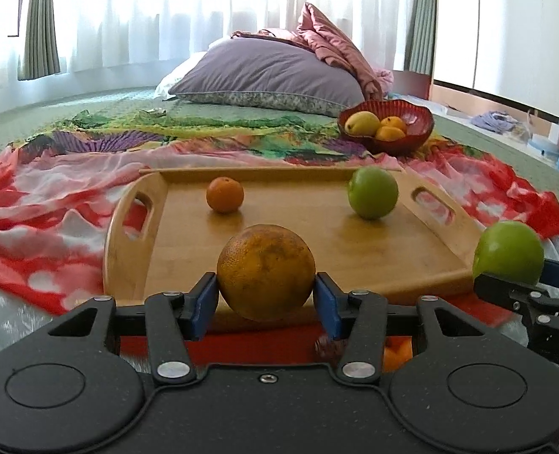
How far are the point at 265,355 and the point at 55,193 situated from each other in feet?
1.146

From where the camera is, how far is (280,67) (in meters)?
0.936

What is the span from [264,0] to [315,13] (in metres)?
0.473

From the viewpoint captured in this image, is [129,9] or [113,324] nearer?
[113,324]

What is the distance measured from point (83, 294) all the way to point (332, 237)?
0.232 meters

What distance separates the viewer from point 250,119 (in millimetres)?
792

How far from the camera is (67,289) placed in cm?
21.2

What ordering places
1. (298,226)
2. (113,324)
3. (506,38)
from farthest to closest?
(506,38), (298,226), (113,324)

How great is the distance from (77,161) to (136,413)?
1.692 feet

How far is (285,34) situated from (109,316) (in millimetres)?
1345

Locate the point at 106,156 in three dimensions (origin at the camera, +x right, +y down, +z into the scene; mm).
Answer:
(-279, -110, 444)

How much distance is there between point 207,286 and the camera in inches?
4.94

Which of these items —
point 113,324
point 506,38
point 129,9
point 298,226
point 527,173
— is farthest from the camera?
point 129,9

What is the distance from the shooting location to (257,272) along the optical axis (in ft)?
0.447

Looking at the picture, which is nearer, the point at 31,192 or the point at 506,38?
the point at 31,192

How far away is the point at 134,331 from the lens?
0.091 m

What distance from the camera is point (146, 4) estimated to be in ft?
4.018

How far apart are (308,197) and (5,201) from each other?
1.360 feet

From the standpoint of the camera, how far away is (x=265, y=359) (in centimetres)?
18.7

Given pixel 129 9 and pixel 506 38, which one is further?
pixel 129 9

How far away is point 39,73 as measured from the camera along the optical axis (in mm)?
1121

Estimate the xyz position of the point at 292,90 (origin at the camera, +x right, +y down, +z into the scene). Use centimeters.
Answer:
(4.3, -42.1, 91.4)

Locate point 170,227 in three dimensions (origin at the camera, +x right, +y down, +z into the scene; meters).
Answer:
(-0.109, 0.001, 0.302)
